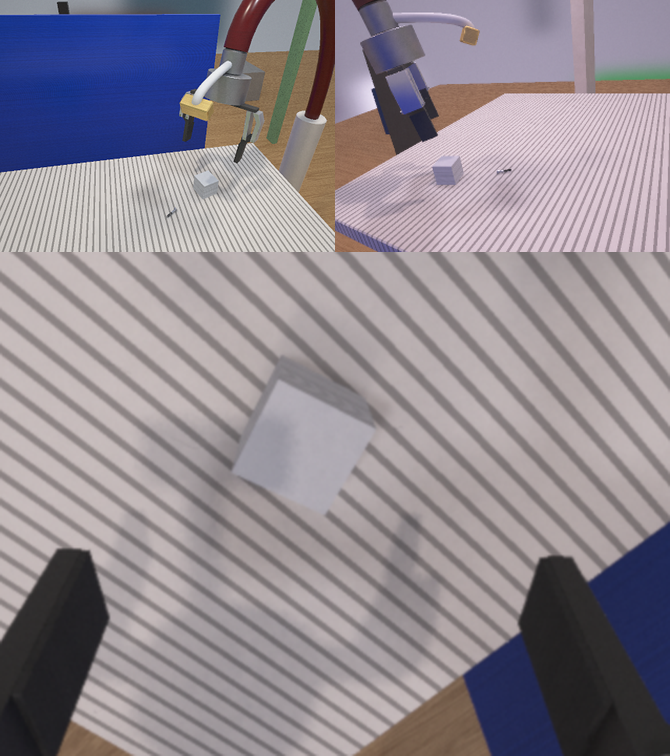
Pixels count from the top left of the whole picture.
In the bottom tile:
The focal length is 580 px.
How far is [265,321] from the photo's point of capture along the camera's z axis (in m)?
0.215

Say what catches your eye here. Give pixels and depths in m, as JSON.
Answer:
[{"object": "cube", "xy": [303, 437], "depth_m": 0.197}]

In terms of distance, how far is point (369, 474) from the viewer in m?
0.246

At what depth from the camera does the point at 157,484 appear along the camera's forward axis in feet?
0.796

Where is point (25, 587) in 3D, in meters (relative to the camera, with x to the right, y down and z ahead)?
(-0.141, 0.038, 0.262)

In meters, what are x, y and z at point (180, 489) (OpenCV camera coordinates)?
(-0.066, -0.006, 0.244)

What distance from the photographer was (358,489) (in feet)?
0.816

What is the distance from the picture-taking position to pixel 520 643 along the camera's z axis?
2.558ft

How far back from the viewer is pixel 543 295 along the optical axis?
21.7 cm

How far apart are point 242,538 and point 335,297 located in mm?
109

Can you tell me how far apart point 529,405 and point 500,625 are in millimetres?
111

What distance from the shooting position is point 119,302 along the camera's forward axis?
0.209m

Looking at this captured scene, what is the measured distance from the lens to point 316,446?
199 mm
